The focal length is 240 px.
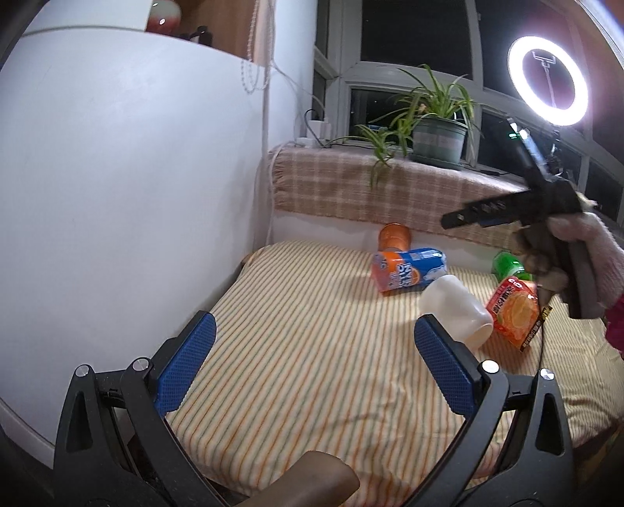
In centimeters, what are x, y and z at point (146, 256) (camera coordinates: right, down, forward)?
(-21.7, 1.2, 25.9)

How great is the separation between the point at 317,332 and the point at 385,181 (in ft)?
1.036

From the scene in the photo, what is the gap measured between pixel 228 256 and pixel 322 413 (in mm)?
342

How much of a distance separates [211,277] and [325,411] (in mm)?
305

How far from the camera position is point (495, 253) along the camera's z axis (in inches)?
16.80

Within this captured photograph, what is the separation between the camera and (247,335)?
288 mm

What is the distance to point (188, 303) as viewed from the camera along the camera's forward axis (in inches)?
13.79

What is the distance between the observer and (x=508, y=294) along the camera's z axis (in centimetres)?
25.2

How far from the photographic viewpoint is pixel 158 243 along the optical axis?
0.914 ft

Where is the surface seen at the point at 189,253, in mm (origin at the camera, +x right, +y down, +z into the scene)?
(-193, 10, 344)

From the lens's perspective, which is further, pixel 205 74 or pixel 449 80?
pixel 449 80

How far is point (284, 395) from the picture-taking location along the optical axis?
8.33 inches

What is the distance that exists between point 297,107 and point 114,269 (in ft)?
1.970

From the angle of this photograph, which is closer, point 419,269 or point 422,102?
point 419,269

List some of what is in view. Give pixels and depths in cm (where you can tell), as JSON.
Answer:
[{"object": "checked-cloth ledge", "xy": [370, 187], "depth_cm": 45.9}, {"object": "red-orange packet", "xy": [516, 313]}, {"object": "translucent white plastic cup", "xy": [456, 307], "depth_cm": 24.7}, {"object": "potted plant", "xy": [438, 136], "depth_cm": 45.5}, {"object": "striped cushion", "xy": [304, 350], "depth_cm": 26.9}, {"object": "ring light", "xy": [547, 80]}]

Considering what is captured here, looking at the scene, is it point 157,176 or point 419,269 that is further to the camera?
point 419,269

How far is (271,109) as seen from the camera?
469mm

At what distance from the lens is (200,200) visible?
1.135 feet
